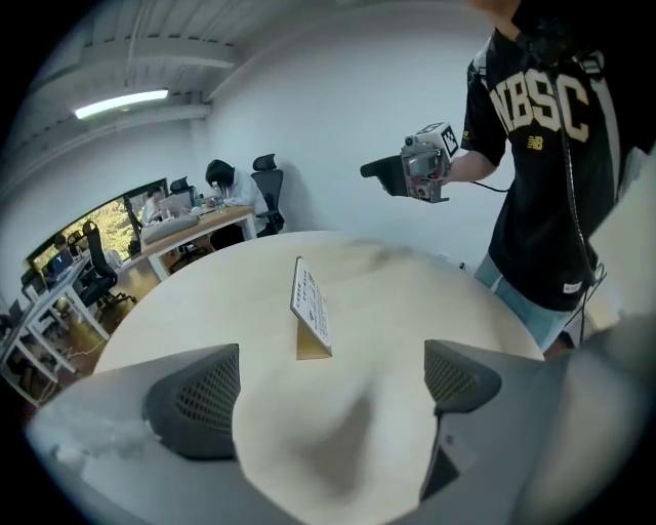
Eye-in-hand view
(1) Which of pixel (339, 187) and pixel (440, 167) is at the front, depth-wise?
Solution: pixel (440, 167)
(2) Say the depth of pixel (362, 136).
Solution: approx. 104.6 centimeters
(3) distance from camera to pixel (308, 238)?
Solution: approx. 54.7 centimeters
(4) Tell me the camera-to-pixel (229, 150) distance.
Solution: approx. 178.8 centimeters
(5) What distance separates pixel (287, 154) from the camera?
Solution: approx. 143.3 centimeters
